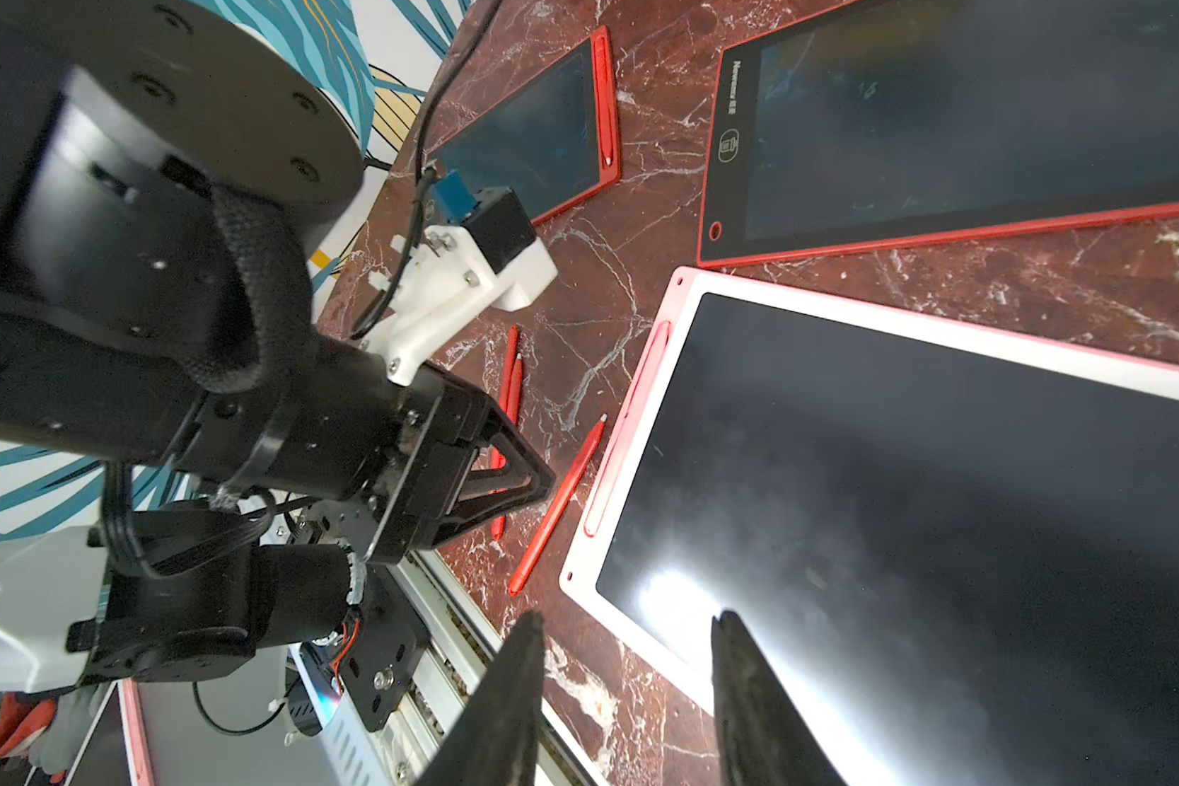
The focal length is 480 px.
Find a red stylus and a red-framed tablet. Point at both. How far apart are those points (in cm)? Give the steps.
Red stylus: at (595, 435), depth ≈ 28.8 cm
Red-framed tablet: at (1047, 88), depth ≈ 20.6 cm
Difference in the image plane ≈ 25.1 cm
Depth difference = 28.8 - 20.6 = 8.2 cm
Straight-line distance = √(difference in the image plane² + depth difference²) = √(25.1² + 8.2²) = 26.4 cm
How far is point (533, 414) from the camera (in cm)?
32.4
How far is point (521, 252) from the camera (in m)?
0.22
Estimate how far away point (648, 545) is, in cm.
25.1
